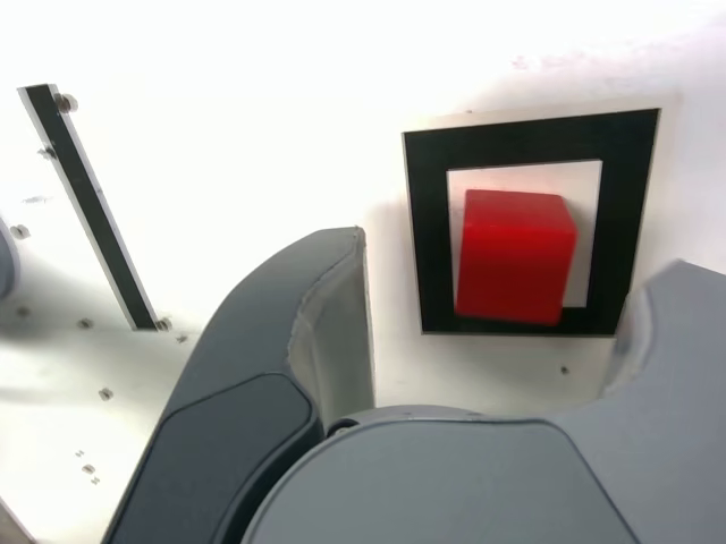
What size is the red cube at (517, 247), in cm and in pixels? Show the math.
Real span: about 5.4 cm
Opposite edges: (511, 321), (523, 193)
Span in pixels = sqrt((523 - 511)^2 + (321 - 193)^2) = 129 px
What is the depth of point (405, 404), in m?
0.266
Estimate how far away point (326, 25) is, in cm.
17.6
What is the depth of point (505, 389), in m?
0.244
